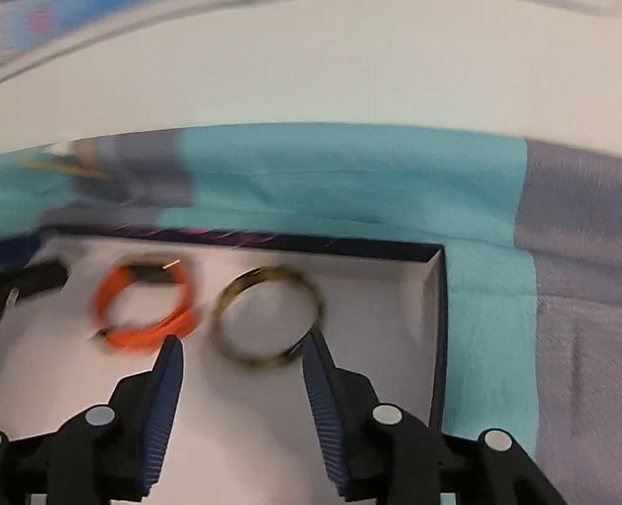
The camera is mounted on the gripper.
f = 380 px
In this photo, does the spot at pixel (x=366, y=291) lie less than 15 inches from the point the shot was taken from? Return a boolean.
True
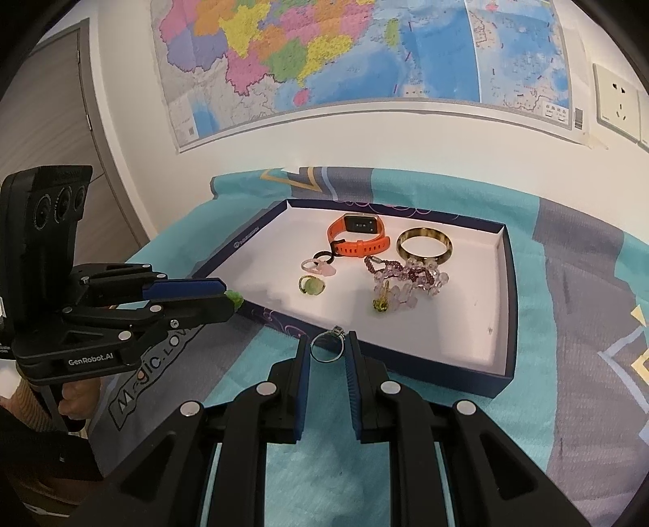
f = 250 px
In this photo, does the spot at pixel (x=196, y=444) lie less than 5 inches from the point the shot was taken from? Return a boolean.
True
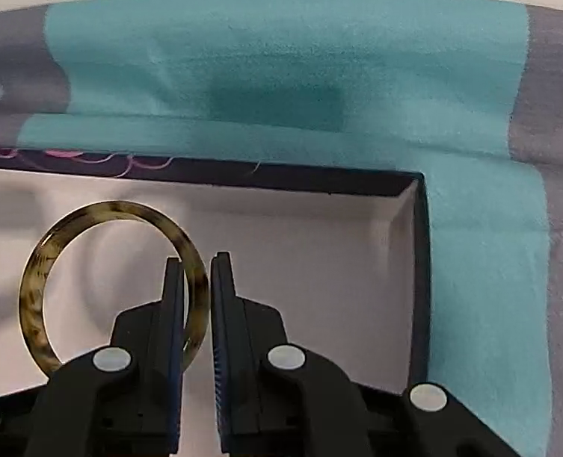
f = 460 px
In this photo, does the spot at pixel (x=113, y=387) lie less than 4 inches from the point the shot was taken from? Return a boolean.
True
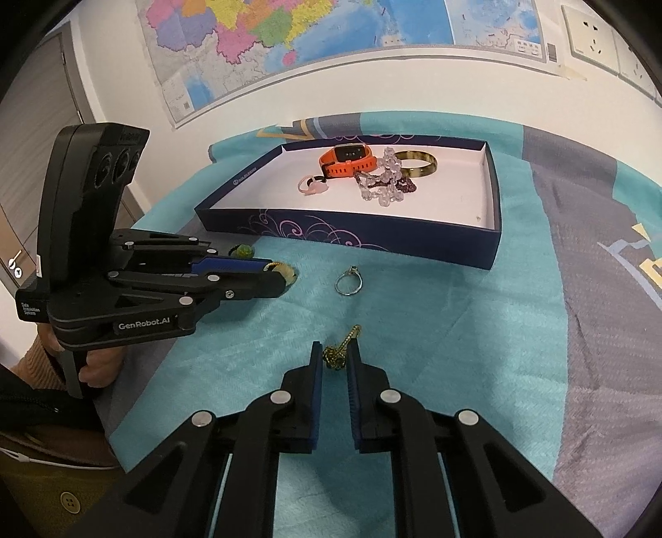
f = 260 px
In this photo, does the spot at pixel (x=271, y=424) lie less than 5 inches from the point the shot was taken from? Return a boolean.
True
